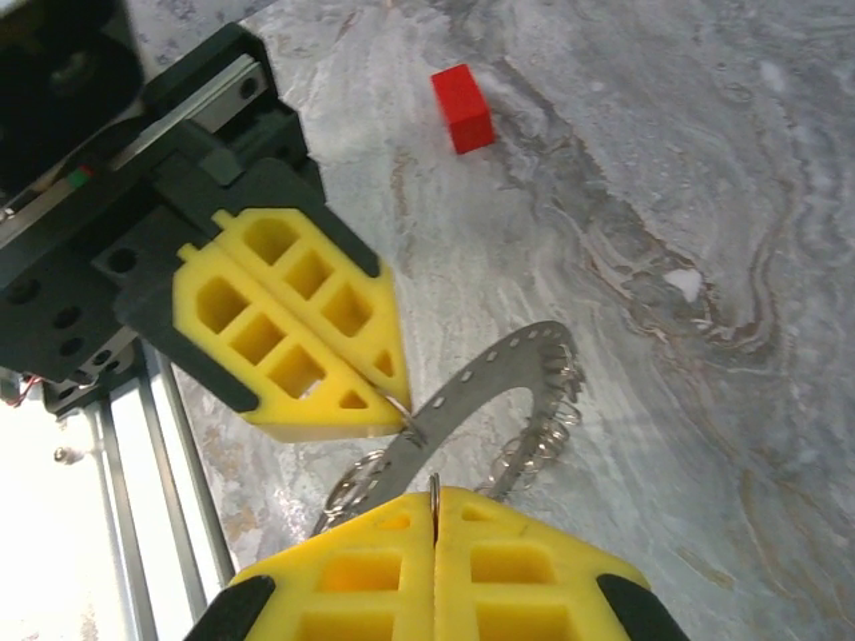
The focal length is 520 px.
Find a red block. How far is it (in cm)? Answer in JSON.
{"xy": [464, 107], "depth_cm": 36.2}
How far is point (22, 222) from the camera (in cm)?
11.2
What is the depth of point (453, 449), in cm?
27.7
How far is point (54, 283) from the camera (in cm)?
11.6
